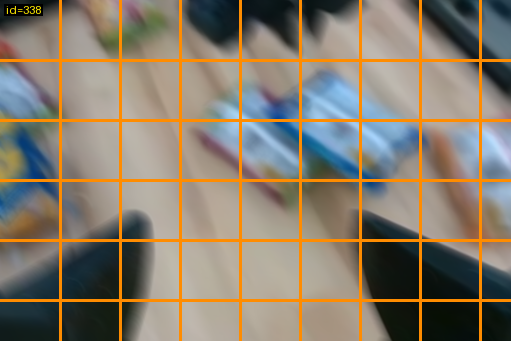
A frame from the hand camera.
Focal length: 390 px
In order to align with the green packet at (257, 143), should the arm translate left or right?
right

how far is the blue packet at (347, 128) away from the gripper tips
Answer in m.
0.349 meters

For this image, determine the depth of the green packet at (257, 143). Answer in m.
0.449 meters

